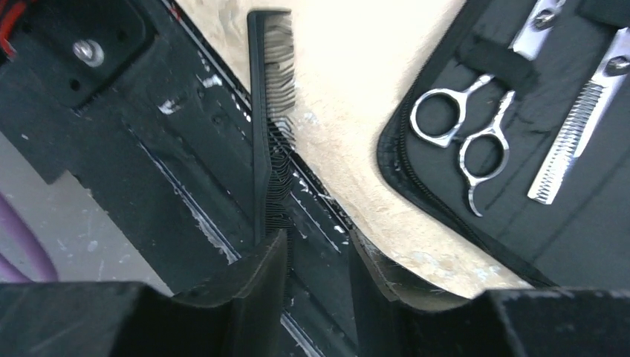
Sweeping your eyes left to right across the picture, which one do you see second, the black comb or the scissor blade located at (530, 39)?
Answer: the scissor blade
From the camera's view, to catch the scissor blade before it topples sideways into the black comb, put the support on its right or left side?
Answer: left
